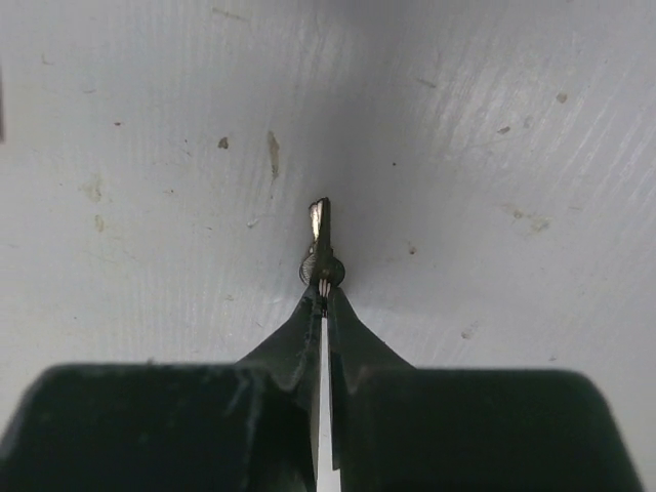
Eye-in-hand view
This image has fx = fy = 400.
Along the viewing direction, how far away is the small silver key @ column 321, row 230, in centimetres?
13.6 cm
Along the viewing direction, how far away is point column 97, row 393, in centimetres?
3.3 cm
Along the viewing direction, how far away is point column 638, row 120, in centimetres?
11.2 cm
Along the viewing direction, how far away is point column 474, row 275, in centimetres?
14.1 cm
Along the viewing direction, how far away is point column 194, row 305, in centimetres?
16.1 cm
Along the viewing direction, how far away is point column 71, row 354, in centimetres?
18.2 cm
